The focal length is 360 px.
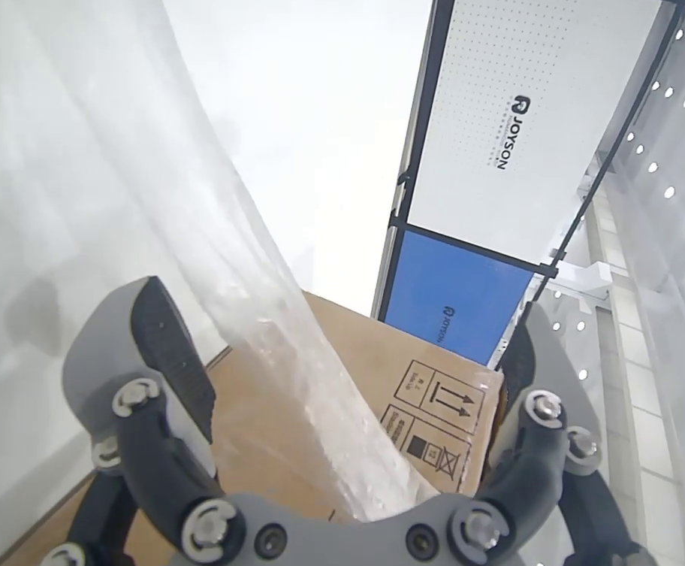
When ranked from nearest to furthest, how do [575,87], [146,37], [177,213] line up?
1. [146,37]
2. [177,213]
3. [575,87]

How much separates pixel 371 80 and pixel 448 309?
9.035 feet

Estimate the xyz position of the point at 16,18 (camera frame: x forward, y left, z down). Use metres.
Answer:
(0.086, 0.084, -0.068)

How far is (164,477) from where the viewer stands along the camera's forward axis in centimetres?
6.7

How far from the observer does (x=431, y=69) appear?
2.11 metres

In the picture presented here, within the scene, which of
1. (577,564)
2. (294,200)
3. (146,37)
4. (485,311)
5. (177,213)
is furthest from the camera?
(485,311)

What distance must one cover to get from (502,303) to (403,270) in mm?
779

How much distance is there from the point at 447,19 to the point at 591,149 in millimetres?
1073

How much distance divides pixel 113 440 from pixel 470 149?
2467 mm

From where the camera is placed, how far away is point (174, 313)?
11.3 cm

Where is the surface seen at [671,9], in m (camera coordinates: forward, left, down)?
(1.489, -1.525, -1.273)

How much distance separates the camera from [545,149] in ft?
6.70

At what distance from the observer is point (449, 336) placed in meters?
3.00

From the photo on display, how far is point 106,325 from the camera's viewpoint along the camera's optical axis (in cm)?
9.1

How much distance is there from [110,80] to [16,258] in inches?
2.50

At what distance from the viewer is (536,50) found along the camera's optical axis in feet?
5.99

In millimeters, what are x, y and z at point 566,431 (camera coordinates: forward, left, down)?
(79, -51, 34)

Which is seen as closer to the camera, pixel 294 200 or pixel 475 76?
pixel 294 200

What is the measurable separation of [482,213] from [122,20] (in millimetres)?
2521

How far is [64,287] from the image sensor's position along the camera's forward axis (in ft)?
0.41

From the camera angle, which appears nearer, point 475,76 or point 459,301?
point 475,76

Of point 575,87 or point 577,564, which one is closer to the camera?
point 577,564

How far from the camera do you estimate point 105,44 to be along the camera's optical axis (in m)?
0.11
